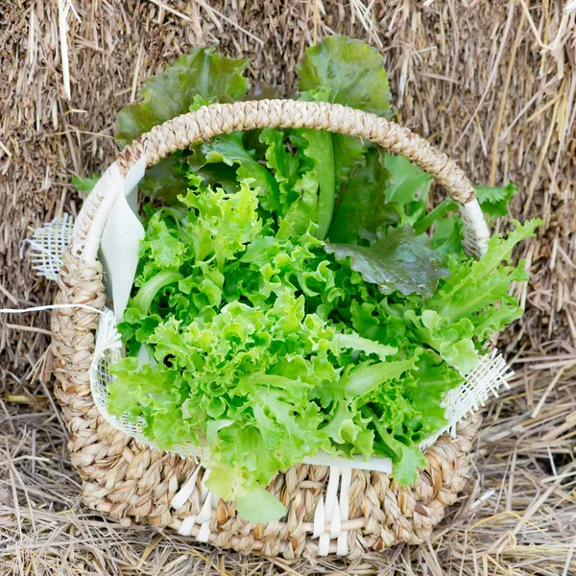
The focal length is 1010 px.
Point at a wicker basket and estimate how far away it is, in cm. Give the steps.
Position in the image: (182, 480)
Edges: (205, 108), (275, 553)
Size in the image = sqrt((275 - 205)^2 + (553 - 108)^2) = 450 px
True size ≈ 35.9 cm
Distance from the camera = focal length * true size / size in the image = 1010 * 35.9 / 450 = 80.6 cm
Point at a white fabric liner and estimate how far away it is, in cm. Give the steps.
Position in the image: (120, 290)
Edges: (28, 240), (466, 417)
Size in the image = sqrt((466 - 28)^2 + (417 - 240)^2) = 472 px
True size ≈ 37.1 cm
Distance from the camera = focal length * true size / size in the image = 1010 * 37.1 / 472 = 79.4 cm
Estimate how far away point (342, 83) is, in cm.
87.0
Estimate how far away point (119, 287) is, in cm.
78.5
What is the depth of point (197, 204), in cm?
79.5
